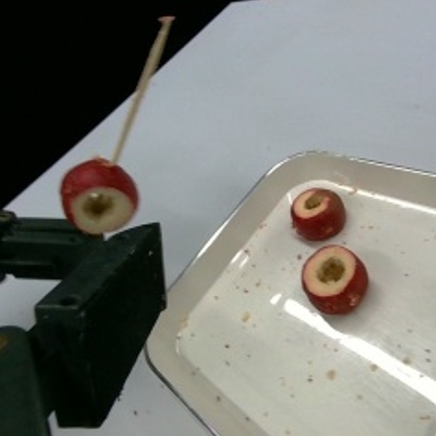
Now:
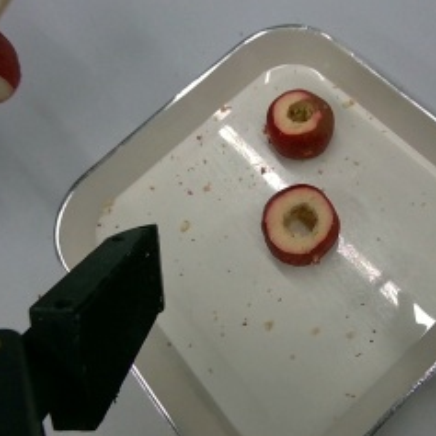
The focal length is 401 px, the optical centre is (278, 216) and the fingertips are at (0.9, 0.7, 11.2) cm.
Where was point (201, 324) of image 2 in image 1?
[272, 393]
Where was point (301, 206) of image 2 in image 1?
[330, 261]
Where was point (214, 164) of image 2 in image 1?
[260, 265]
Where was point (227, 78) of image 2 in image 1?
[258, 205]
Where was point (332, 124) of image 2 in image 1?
[341, 205]
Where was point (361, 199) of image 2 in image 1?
[382, 251]
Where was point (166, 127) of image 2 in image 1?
[219, 251]
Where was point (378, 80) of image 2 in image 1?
[365, 163]
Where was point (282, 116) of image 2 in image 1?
[300, 209]
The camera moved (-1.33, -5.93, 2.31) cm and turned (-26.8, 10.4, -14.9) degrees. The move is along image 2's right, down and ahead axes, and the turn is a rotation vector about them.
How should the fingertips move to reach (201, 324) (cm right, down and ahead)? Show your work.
Same point in image 1: (272, 393)
Lens distortion: small
With the camera's turn undone = (272, 393) rotated by (26.8, -10.4, 14.9) degrees = (182, 182)
Disparity in y = 182 - 324 = -142 px
Pixels from centre = 182 - 216 = -34 px
Depth = (focal length * move down - pixels from centre * move ahead) / disparity = (401 * (-5.93) - (-34) * 2.31) / (-142) = (-2377.93 - (-78.54)) / (-142) = -2299.39 / (-142) = 16.2 cm
Right of the camera = (x - centre x) * depth / focal length = (201 - 278) * 16.2 / 401 = -3.1 cm
Down from the camera = (y - centre y) * depth / focal length = (324 - 216) * 16.2 / 401 = 4.4 cm
Offset = (right, down, depth) - fingertips = (-3.1, 4.4, 16.2) - (0.9, 0.7, 11.2) = (-4.0, 3.7, 5.0) cm
Would closing now pinch that exact spot? no
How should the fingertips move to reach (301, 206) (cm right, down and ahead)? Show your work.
Same point in image 1: (330, 261)
Lens distortion: small
With the camera's turn undone = (330, 261) rotated by (26.8, -10.4, 14.9) degrees = (269, 72)
Disparity in y = 72 - 206 = -134 px
Pixels from centre = 72 - 216 = -144 px
Depth = (focal length * move down - pixels from centre * move ahead) / disparity = (401 * (-5.93) - (-144) * 2.31) / (-134) = (-2377.93 - (-332.64)) / (-134) = -2045.29 / (-134) = 15.3 cm
Right of the camera = (x - centre x) * depth / focal length = (301 - 278) * 15.3 / 401 = 0.9 cm
Down from the camera = (y - centre y) * depth / focal length = (206 - 216) * 15.3 / 401 = -0.4 cm
Offset = (right, down, depth) - fingertips = (0.9, -0.4, 15.3) - (0.9, 0.7, 11.2) = (0.0, -1.1, 4.1) cm
Would closing now pinch that exact spot? no
